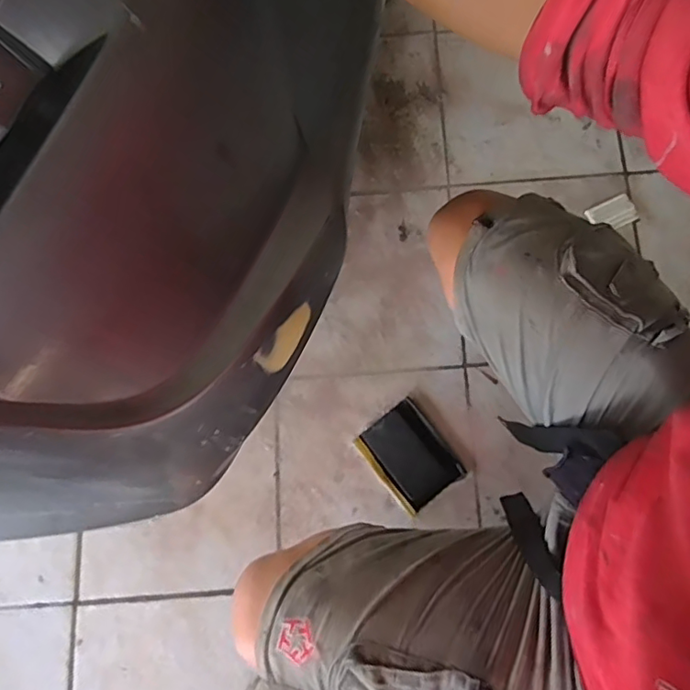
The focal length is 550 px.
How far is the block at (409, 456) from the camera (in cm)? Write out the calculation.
Endpoints: (378, 417), (438, 496)
True size ≈ 14.9 cm
Apparent size = sqrt((438 - 378)^2 + (496 - 417)^2) = 99 px
Depth = focal length * true size / apparent size = 550 * 14.9 / 99 = 82.8 cm
